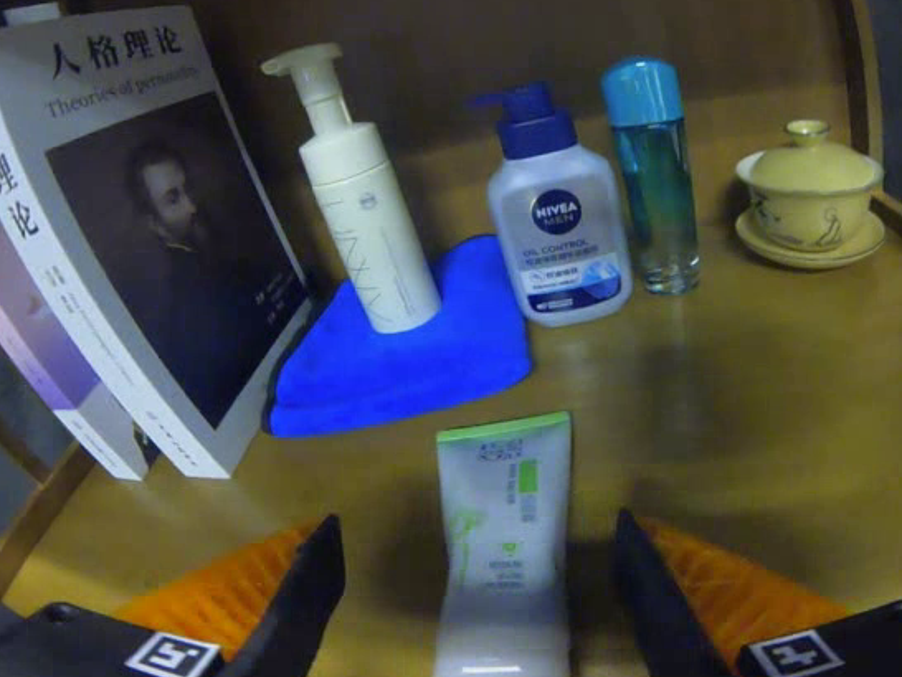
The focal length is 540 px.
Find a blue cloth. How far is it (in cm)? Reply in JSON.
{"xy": [362, 377], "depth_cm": 25.1}
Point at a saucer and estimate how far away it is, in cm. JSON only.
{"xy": [816, 261], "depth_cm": 24.9}
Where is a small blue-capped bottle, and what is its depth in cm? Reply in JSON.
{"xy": [641, 88], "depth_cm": 21.2}
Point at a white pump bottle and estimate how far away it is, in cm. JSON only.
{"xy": [347, 157], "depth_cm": 24.5}
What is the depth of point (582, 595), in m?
0.148
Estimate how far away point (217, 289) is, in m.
0.258
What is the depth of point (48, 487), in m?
0.228
